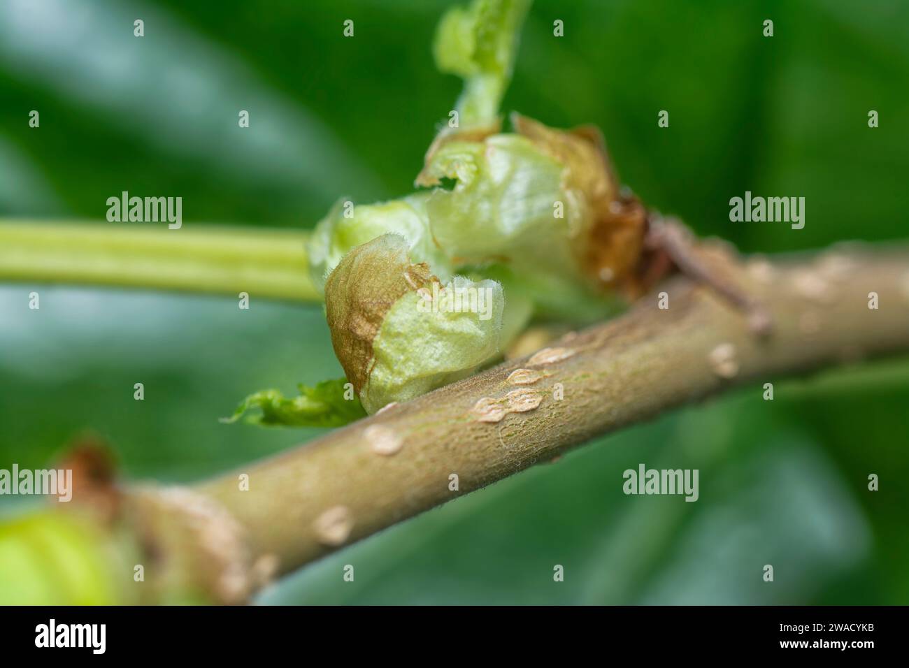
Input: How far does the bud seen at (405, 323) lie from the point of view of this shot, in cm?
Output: 7.8 cm
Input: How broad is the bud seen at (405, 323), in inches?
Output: 0.3 in
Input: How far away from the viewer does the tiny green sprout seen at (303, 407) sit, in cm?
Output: 8.1 cm
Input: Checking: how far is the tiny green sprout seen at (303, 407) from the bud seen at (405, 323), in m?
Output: 0.008 m
